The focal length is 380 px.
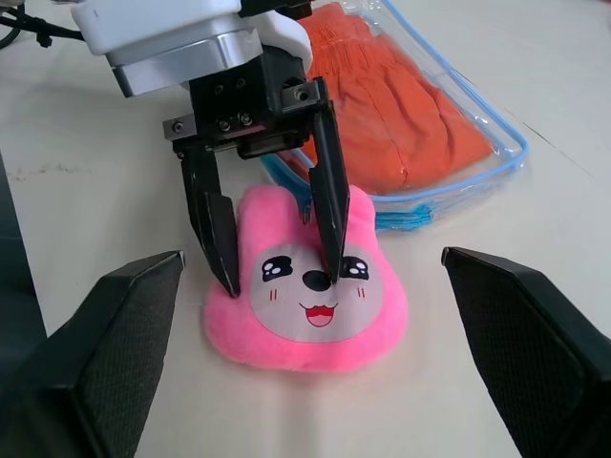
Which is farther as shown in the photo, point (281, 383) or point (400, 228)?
point (400, 228)

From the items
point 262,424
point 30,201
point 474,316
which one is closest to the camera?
point 474,316

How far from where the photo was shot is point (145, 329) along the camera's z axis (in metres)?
0.076

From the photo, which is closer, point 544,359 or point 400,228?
point 544,359

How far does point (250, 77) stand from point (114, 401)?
13.3 cm

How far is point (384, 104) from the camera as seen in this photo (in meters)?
0.304

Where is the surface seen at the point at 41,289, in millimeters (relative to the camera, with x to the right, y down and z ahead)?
(-147, 36, 215)

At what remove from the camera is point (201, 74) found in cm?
10.7

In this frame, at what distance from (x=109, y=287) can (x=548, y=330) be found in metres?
0.079

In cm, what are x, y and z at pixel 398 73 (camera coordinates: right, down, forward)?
(8.6, -13.1, 32.1)

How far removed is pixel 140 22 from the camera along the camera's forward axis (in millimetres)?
97

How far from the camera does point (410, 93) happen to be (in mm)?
312

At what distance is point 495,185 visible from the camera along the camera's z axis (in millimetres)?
287

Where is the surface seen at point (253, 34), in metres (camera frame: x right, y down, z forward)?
(-0.014, -0.059, 0.114)

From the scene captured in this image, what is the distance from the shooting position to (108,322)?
2.46 inches

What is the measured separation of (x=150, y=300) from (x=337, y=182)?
10.6 cm

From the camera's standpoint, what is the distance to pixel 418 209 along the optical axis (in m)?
0.252

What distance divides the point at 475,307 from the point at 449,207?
0.650ft

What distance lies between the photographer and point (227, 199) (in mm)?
191

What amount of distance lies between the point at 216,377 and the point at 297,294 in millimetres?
64

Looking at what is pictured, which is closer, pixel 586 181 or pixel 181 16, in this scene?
pixel 181 16

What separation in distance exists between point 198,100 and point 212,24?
2.81 inches

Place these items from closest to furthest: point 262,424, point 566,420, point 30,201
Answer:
point 566,420 < point 262,424 < point 30,201
